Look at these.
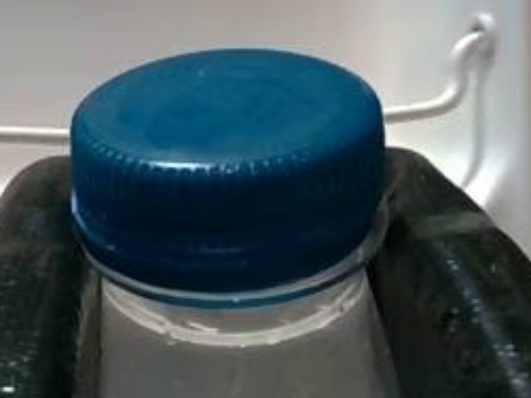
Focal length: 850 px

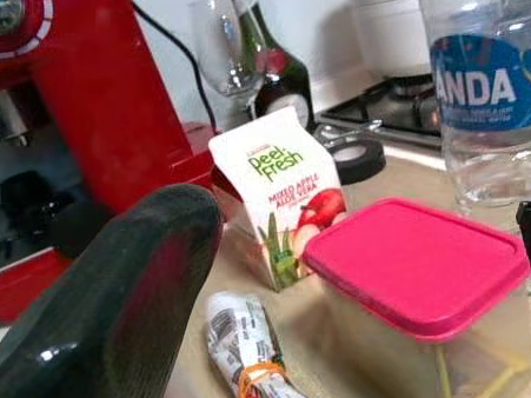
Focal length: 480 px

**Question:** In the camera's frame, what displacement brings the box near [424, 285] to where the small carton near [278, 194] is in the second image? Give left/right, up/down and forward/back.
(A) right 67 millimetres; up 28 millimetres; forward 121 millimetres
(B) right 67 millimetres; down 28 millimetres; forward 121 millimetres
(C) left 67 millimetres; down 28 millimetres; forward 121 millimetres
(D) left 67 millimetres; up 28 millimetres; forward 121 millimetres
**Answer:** (D)

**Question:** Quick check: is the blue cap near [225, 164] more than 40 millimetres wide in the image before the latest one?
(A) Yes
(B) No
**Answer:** (B)

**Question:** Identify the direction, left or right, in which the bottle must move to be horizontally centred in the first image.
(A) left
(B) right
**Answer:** (B)

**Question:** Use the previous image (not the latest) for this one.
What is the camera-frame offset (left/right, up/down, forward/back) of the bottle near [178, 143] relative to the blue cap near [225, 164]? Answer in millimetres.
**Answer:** Left 4 millimetres; up 2 millimetres; forward 3 millimetres

